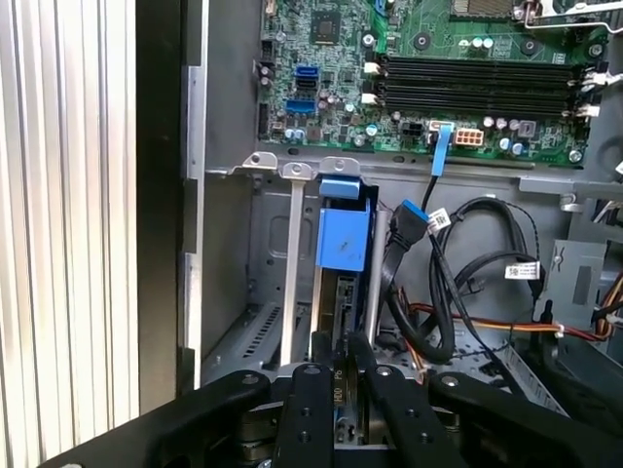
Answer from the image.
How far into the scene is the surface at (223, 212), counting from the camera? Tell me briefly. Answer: About 9.9 inches from the camera.
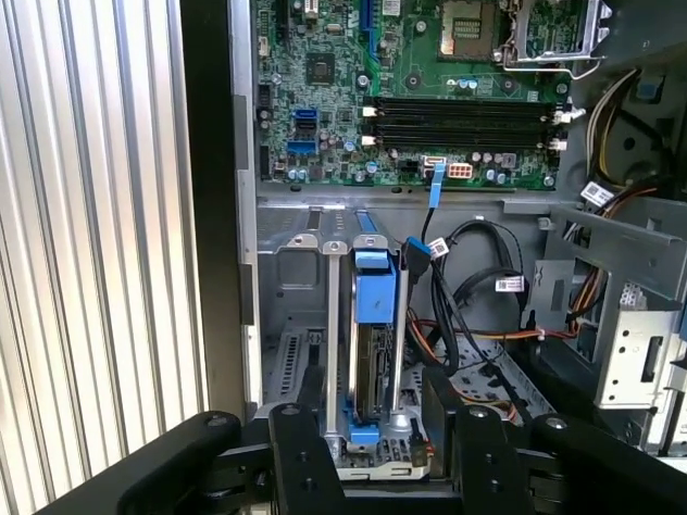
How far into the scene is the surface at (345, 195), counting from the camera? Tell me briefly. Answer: About 14.2 inches from the camera.
